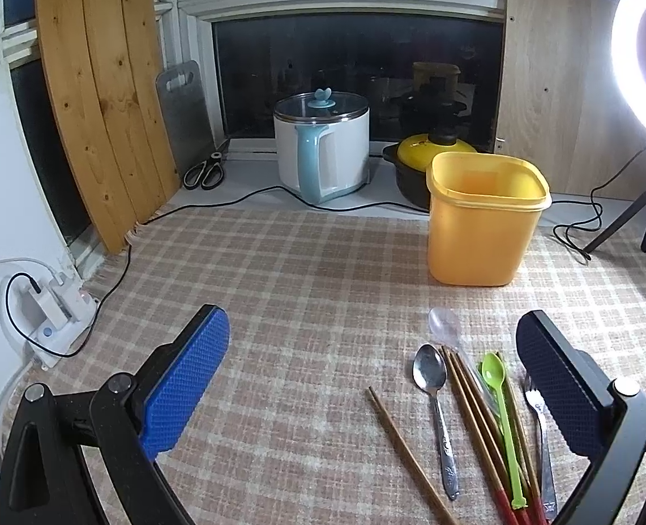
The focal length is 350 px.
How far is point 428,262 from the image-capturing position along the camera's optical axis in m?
0.451

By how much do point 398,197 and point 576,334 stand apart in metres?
0.377

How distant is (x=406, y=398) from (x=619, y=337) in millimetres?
293

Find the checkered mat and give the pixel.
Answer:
(312, 285)

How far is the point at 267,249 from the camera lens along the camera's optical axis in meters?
0.515

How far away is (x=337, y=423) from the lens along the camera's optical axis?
31.3 centimetres

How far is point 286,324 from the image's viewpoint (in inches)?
16.11

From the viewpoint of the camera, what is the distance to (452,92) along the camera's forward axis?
62.9cm

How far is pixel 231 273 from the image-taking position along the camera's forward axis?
48.0 cm

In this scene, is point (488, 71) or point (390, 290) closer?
point (390, 290)

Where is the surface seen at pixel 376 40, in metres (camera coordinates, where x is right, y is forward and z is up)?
(0.097, 0.592, 0.442)

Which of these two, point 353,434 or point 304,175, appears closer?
point 353,434

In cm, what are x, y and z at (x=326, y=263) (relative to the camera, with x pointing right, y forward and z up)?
(0.5, 48.5, -0.2)

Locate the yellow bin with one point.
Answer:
(484, 222)

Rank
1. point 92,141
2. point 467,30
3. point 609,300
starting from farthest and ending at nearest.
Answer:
point 467,30, point 92,141, point 609,300

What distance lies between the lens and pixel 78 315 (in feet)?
1.252

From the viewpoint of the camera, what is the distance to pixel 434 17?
0.532m

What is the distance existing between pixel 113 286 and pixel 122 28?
418 mm

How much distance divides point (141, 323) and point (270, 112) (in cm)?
55.3
